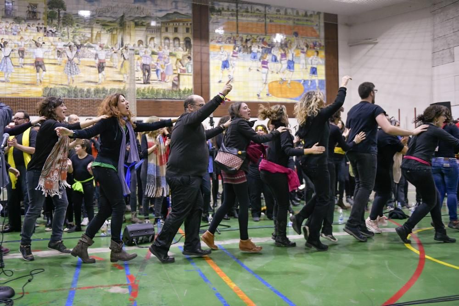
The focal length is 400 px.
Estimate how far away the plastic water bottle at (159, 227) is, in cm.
657.4
